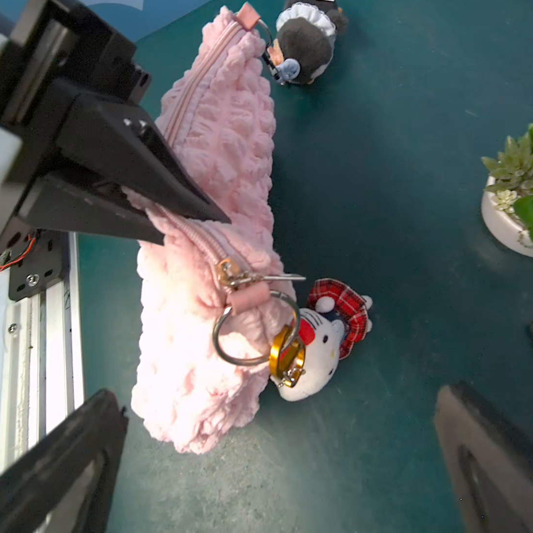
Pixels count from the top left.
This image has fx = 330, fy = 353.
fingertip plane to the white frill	0.381 metres.
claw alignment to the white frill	0.039 metres right; 0.121 metres up.
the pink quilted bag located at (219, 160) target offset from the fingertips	0.035 metres left; 0.029 metres up; 0.144 metres forward.
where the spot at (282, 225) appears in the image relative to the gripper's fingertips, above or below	Above.
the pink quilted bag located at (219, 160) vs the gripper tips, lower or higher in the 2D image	Higher.
